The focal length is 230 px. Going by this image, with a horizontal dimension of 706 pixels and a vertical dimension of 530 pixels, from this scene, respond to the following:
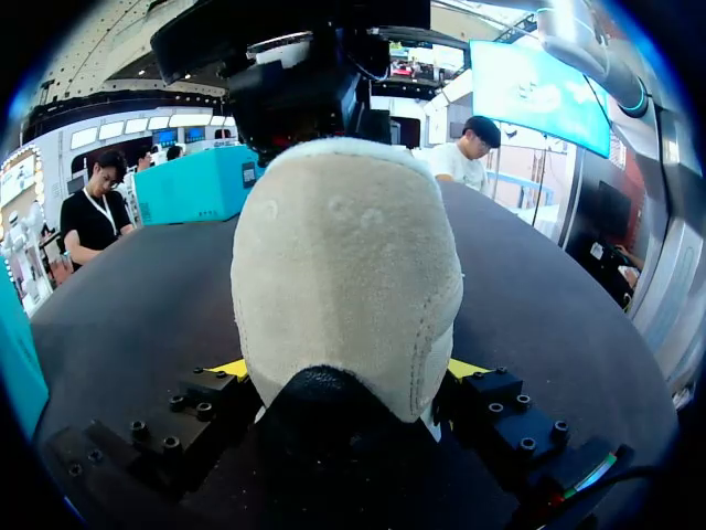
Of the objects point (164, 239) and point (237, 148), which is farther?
point (237, 148)

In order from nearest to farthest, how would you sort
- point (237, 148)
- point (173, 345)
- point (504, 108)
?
point (173, 345), point (237, 148), point (504, 108)

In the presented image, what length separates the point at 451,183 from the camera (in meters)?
0.83

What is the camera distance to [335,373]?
51 millimetres

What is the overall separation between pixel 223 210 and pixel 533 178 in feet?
12.97

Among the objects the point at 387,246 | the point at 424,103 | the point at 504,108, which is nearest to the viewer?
the point at 387,246

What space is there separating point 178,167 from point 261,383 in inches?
18.60

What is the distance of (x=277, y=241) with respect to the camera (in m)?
0.05

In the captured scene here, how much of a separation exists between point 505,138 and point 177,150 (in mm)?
5008

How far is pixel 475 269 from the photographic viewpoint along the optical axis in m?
0.24

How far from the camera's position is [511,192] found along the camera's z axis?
7.442 feet

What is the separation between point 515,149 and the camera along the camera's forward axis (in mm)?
2811

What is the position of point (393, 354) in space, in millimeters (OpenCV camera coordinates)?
(10, 20, 53)

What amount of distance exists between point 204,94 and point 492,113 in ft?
23.53

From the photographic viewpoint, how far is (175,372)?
0.12 metres

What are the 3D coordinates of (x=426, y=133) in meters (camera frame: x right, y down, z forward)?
(1.978, -3.591, 5.133)

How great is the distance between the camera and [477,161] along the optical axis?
1197 millimetres

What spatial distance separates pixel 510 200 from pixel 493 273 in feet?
9.42

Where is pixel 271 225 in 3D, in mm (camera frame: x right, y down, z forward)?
(-18, -10, 52)

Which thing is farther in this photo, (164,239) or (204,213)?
(204,213)

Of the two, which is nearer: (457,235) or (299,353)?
(299,353)

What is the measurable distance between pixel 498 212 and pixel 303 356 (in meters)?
0.60

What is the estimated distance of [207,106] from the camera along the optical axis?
4532mm
